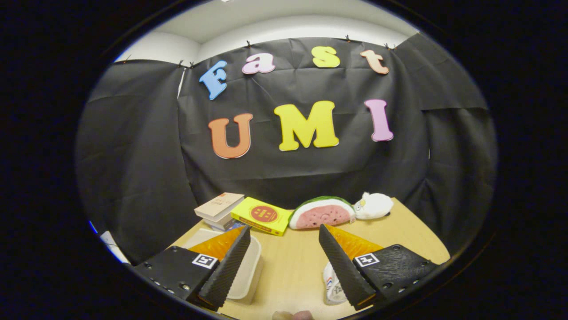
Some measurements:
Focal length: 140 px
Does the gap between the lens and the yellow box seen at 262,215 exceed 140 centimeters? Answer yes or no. no
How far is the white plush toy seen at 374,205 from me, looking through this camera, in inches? I'd say 20 inches.
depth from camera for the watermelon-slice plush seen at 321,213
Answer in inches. I'd say 22 inches.
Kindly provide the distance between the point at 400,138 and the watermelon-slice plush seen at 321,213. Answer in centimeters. My estimate is 76 centimeters.
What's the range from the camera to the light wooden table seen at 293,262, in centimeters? Maybe 37 centimeters.
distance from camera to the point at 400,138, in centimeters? The depth is 72 centimeters.
